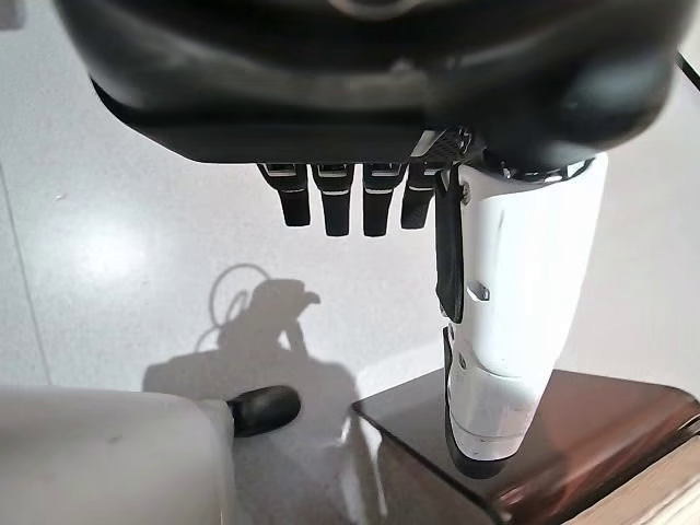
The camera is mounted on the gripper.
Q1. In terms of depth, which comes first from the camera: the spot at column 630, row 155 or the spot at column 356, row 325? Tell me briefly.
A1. It's the spot at column 356, row 325.

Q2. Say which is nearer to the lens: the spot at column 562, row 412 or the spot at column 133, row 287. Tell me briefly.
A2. I'd say the spot at column 562, row 412.

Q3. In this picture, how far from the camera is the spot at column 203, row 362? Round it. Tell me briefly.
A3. Close to 0.56 metres.

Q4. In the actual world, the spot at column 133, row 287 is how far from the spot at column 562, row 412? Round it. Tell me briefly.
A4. Close to 0.61 metres.

